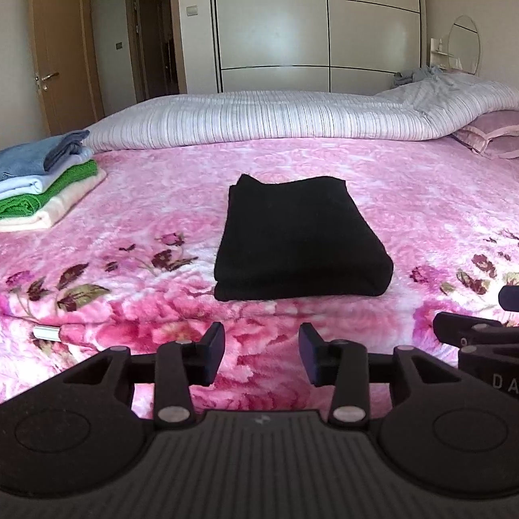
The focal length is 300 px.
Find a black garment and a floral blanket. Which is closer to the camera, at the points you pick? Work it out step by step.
Black garment: pixel (298, 238), depth: about 36.7 cm
Floral blanket: pixel (465, 225), depth: about 47.8 cm
Comparison: 36.7 < 47.8
Closer to the camera: black garment
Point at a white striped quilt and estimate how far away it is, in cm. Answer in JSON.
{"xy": [427, 109], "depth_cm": 96.7}
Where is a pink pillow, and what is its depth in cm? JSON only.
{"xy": [496, 124], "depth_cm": 83.7}
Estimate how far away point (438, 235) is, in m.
0.453
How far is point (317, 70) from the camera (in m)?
2.068
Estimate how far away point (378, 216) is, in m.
0.513
